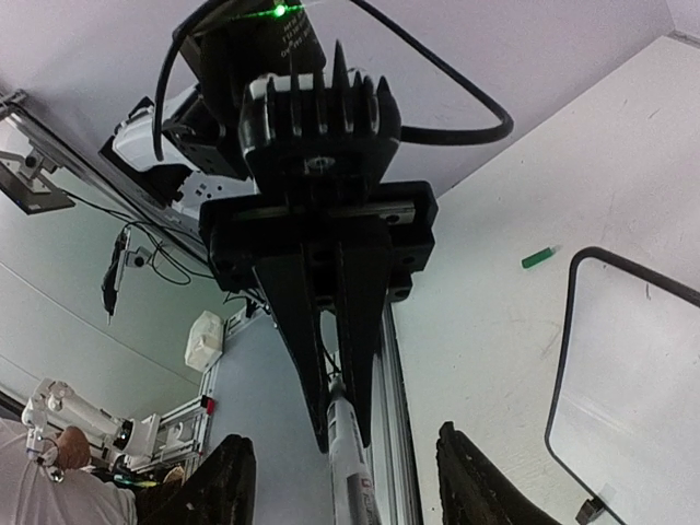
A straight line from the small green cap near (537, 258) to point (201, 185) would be 438 millimeters long.
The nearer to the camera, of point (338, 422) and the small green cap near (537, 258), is point (338, 422).
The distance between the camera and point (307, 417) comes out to 570 millimeters.
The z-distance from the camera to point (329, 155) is 81 millimeters.
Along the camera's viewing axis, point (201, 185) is 456 millimeters out.
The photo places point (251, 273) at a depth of 156 millimeters.
